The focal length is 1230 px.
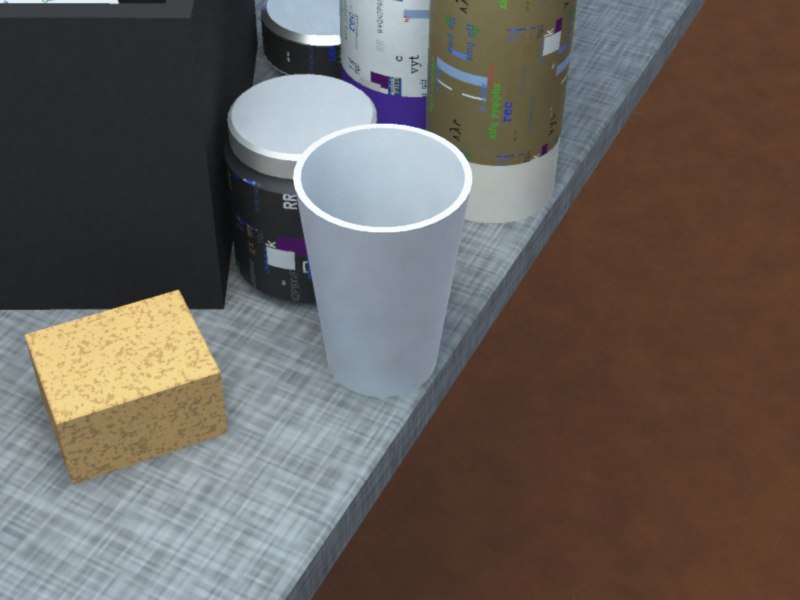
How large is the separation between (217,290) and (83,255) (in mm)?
69

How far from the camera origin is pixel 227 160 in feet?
1.980

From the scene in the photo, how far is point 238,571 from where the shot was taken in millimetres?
519

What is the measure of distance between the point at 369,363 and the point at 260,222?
9.2cm

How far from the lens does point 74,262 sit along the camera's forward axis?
0.613 meters

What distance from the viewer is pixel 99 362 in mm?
548

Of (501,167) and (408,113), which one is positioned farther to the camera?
(408,113)

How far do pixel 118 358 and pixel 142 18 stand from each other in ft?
0.490

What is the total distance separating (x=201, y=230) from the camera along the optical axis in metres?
0.600

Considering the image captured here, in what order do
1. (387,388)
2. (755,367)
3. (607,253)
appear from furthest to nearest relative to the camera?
(607,253) → (755,367) → (387,388)

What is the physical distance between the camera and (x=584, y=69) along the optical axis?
0.809m

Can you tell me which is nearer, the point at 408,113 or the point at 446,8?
the point at 446,8

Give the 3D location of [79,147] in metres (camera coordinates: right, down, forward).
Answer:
(-0.148, -0.070, 0.565)

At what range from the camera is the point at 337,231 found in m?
0.514

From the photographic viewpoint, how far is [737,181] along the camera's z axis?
2215 millimetres

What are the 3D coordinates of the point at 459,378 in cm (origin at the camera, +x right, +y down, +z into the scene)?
(9.0, 11.8, 184.7)

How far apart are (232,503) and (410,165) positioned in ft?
0.572
